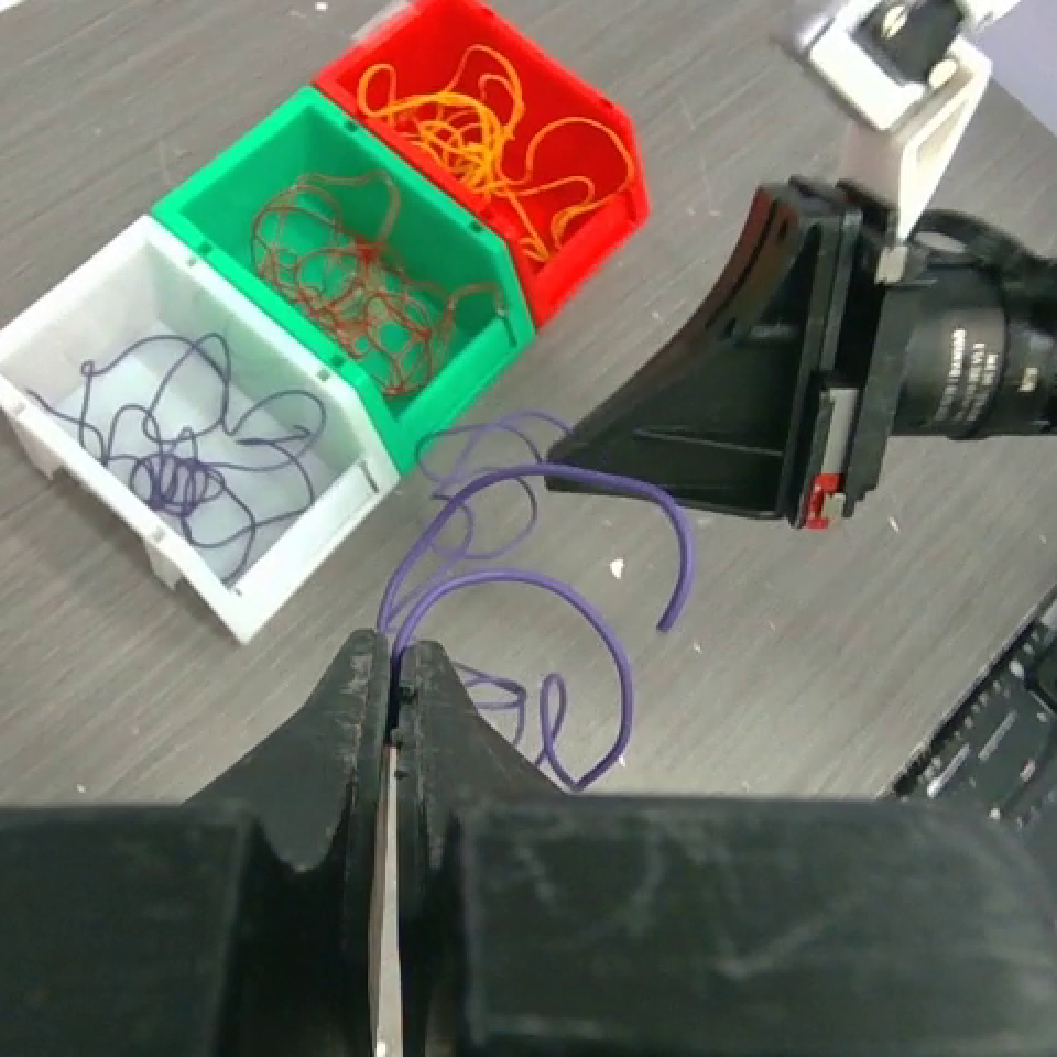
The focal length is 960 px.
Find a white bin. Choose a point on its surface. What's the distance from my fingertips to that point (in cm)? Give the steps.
Where the fingertips would meet: at (386, 648), depth: about 14.9 cm
White bin: at (139, 291), depth: about 50.5 cm
Forward = object depth - fingertip depth = 50.5 - 14.9 = 35.6 cm
Right of the fingertips: about -13.7 cm
Down from the fingertips: about -14.7 cm
Total distance = sqrt(forward^2 + right^2 + down^2) = sqrt(35.6^2 + (-13.7)^2 + (-14.7)^2) = 40.9 cm
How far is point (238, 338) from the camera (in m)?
0.49
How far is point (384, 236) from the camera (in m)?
0.52
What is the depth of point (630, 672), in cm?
52.3
